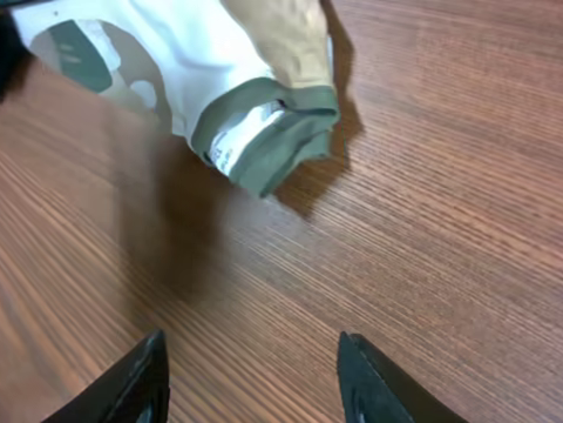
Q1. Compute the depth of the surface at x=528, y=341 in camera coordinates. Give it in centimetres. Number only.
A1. 19.0

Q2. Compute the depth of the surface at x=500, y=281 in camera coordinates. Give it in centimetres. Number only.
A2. 19.8

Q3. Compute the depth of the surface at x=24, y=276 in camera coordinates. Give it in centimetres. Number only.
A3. 35.3

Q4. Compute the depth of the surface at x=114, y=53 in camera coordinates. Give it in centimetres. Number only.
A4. 19.6

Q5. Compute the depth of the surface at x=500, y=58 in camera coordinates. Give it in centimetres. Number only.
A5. 20.8

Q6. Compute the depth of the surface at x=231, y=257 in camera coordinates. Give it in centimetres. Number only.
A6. 26.2

